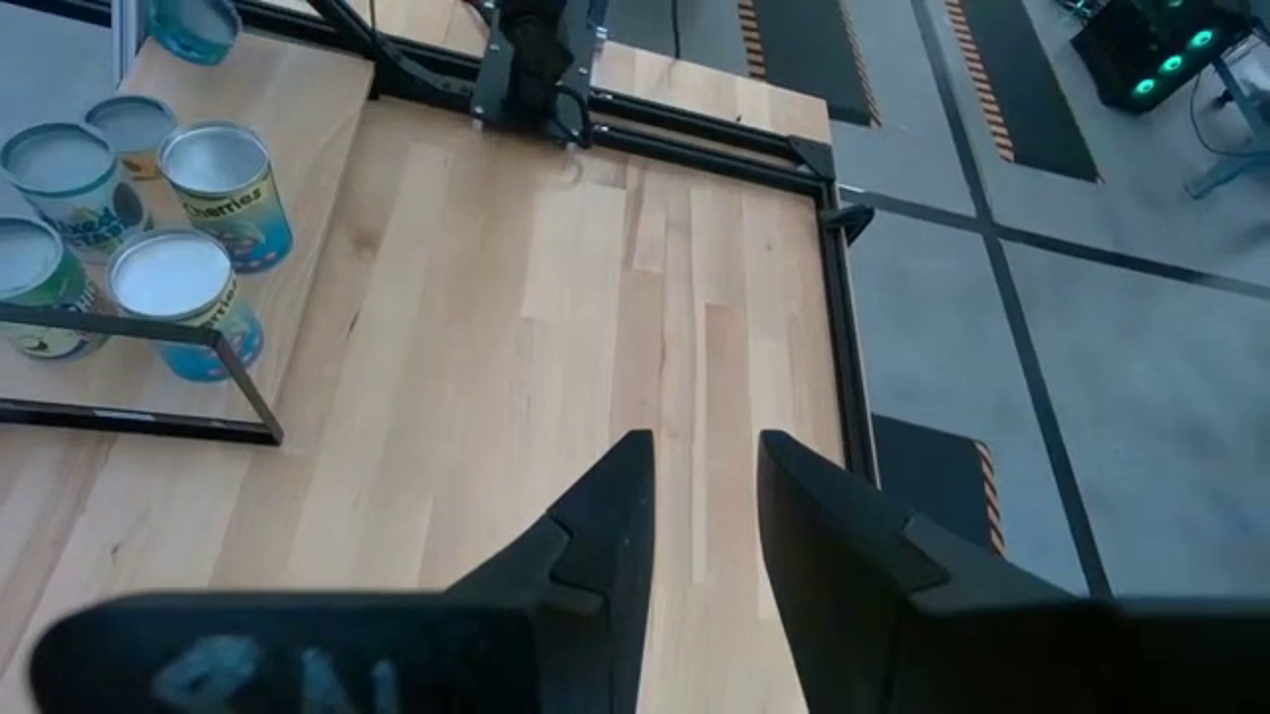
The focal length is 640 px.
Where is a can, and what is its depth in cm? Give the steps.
Location: (213, 155)
Endpoints: (189, 218), (270, 173)
Size in the image = √((270 - 189)² + (218 - 173)²) = 93 px
True size ≈ 6.5 cm
Distance from the camera = focal length × true size / size in the image = 640 × 6.5 / 93 = 44.7 cm
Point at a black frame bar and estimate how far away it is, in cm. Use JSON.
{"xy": [417, 66], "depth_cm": 69.1}
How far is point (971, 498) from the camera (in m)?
1.70
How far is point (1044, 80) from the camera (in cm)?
289.3
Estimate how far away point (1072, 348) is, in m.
2.11
